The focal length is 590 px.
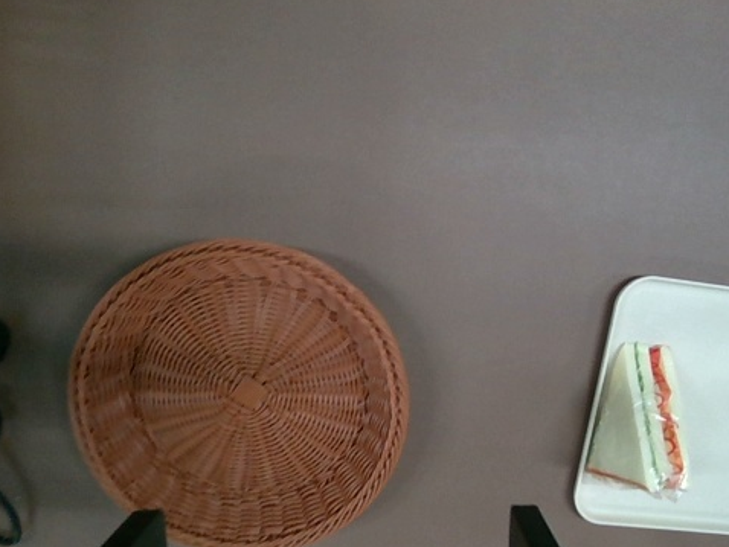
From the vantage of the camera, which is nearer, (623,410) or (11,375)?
(623,410)

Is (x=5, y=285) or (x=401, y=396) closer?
(x=401, y=396)

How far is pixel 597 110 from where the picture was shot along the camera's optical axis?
53.1cm

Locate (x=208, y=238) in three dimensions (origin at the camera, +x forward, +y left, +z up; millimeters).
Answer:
(552, 140, 31)

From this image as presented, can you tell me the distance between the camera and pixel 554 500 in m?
0.591

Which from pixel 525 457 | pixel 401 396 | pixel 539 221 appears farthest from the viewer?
pixel 525 457

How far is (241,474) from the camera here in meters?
0.571

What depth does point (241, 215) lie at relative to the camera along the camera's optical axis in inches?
21.62

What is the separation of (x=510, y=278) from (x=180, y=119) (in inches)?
12.90

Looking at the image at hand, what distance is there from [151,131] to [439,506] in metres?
0.451

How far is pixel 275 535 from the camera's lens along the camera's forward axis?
1.785ft

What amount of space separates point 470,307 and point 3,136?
17.16 inches

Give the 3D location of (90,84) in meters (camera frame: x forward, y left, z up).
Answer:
(0.536, 0.231, 0.160)

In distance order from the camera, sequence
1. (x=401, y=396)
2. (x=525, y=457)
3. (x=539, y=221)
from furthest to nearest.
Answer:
(x=525, y=457), (x=539, y=221), (x=401, y=396)

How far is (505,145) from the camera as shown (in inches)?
21.12

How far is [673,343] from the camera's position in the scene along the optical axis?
1.839ft

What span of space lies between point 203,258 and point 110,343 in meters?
0.117

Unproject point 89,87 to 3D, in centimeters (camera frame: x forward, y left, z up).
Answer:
(53.6, 23.2, 15.7)

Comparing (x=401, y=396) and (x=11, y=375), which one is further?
(x=11, y=375)

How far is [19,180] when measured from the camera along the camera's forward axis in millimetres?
549

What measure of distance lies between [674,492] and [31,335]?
598 millimetres

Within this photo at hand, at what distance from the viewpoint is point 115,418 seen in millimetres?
546

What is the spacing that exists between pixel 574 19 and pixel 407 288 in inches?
11.03
